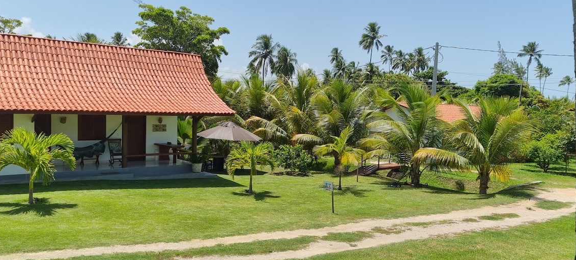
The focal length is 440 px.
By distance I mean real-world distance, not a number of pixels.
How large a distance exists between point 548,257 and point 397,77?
45382 millimetres

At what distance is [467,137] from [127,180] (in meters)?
11.5

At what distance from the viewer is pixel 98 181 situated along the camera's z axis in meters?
13.2

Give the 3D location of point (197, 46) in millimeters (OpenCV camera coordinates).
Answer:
(-8323, -7670, 39911)

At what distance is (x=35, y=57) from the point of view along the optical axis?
14300 millimetres

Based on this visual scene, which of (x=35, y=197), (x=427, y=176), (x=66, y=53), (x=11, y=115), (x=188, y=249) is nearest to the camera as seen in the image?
(x=188, y=249)

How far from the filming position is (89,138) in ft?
48.8

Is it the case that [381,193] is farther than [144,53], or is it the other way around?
[144,53]

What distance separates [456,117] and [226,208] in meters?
22.3

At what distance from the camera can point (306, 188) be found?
14663mm

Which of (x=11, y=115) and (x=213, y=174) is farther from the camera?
(x=213, y=174)

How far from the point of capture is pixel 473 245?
302 inches

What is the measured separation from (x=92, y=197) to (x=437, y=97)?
39.8 ft

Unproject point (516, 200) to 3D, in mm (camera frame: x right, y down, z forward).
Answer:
(6900, 2115, 13239)

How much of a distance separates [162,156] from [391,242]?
1073 cm

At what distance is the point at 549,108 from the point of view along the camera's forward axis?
3144 cm

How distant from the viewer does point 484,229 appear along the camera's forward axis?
9.23 m

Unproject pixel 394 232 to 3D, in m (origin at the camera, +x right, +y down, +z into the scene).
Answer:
(2.13, 2.05, 8.80)

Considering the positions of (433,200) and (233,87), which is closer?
(433,200)

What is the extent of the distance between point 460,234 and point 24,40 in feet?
47.3

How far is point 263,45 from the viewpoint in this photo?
60.6m

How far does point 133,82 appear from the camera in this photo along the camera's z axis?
15473 millimetres

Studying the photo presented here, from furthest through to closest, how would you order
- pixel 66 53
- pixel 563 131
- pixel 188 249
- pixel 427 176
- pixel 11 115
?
1. pixel 563 131
2. pixel 427 176
3. pixel 66 53
4. pixel 11 115
5. pixel 188 249
